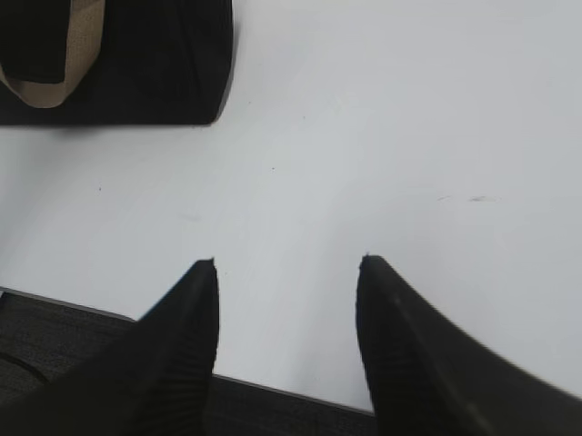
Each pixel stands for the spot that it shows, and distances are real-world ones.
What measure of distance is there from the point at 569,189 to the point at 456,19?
8.78 inches

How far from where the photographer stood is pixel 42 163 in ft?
1.350

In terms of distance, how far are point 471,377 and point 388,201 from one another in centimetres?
31.3

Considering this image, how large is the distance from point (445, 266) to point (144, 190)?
0.259m

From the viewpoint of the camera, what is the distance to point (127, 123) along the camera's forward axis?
421mm

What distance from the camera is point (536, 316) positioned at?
0.322 meters

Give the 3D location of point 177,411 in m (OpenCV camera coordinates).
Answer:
(-0.021, 0.038, 0.080)

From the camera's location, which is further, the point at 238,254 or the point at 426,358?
the point at 238,254

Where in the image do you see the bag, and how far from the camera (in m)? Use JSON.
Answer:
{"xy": [146, 64], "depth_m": 0.372}

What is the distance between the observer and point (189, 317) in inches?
3.52

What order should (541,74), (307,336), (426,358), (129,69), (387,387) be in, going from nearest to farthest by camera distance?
(426,358), (387,387), (307,336), (129,69), (541,74)

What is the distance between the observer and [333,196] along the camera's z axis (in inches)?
14.94

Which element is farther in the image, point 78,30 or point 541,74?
point 541,74

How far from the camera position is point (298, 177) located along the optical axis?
0.391m

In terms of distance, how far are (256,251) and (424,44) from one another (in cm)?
28.3

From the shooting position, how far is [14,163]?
0.413 metres

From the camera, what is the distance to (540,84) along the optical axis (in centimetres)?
43.2

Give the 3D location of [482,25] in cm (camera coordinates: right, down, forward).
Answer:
(20.1, -18.6, 47.7)
